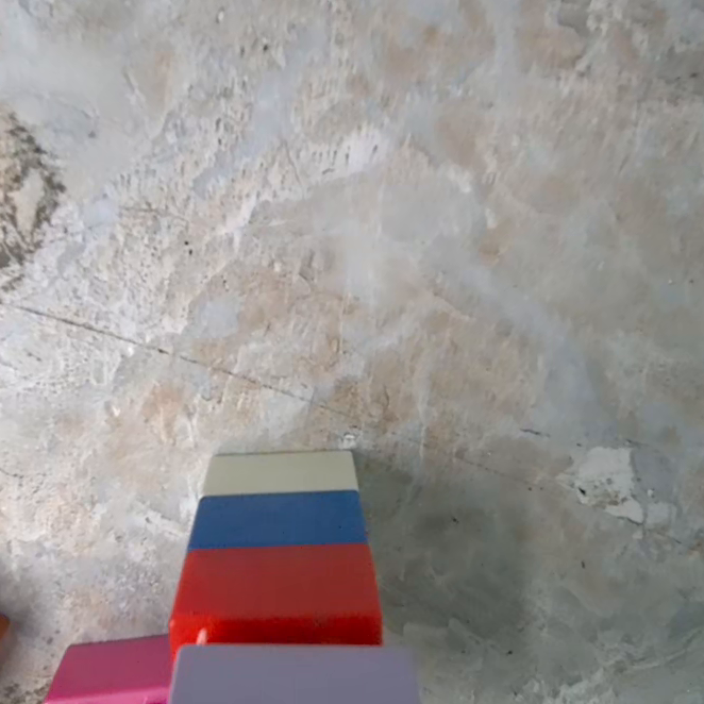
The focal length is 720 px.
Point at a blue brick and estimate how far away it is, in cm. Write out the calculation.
Location: (307, 515)
Endpoints: (194, 523), (362, 516)
Size in pixels = sqrt((362 - 194)^2 + (523 - 516)^2) = 168 px
Actual size ≈ 3.1 cm
Depth = focal length * actual size / size in pixels = 720 * 3.1 / 168 = 13.3 cm
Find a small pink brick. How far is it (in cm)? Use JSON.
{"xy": [109, 692], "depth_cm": 15.4}
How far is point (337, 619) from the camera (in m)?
0.109
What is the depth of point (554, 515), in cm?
16.2
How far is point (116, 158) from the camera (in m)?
0.140
